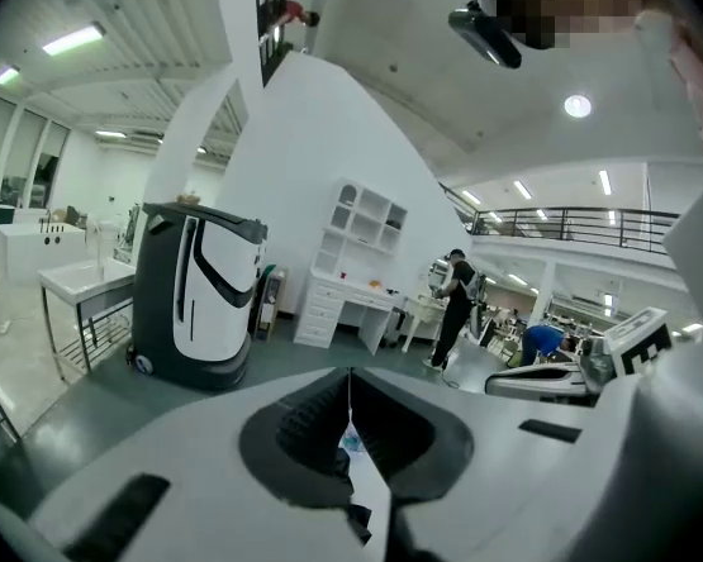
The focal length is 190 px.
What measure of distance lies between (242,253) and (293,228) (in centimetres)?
140.7

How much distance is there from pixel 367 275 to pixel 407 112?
226.64 inches

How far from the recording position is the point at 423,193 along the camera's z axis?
2642 millimetres

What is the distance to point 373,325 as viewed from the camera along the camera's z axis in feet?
8.116

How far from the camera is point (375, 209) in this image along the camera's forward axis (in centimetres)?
236.3

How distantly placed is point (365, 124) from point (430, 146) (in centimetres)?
466.2

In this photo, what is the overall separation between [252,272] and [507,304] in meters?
7.561

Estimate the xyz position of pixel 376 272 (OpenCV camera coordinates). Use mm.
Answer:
(354, -114, 2645)

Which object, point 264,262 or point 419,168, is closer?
point 264,262

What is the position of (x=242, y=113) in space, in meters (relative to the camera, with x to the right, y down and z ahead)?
(-1.342, -2.069, 1.682)

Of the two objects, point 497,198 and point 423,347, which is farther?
point 497,198

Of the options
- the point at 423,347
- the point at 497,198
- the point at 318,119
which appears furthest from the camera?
the point at 497,198

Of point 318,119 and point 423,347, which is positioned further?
point 423,347

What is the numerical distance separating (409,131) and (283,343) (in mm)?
6726

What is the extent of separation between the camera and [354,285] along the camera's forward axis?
2.096 meters

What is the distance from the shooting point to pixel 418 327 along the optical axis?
9.915 ft

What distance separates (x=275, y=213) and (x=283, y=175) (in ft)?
1.584

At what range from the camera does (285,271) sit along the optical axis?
205.4 cm

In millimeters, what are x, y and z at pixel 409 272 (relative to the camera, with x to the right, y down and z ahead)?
(879, -122, 2817)

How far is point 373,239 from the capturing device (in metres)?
2.440

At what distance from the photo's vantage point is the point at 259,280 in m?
1.843

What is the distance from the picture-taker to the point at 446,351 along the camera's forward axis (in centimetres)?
234.7

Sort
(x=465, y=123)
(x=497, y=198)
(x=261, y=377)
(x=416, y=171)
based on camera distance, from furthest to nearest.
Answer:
1. (x=497, y=198)
2. (x=465, y=123)
3. (x=416, y=171)
4. (x=261, y=377)
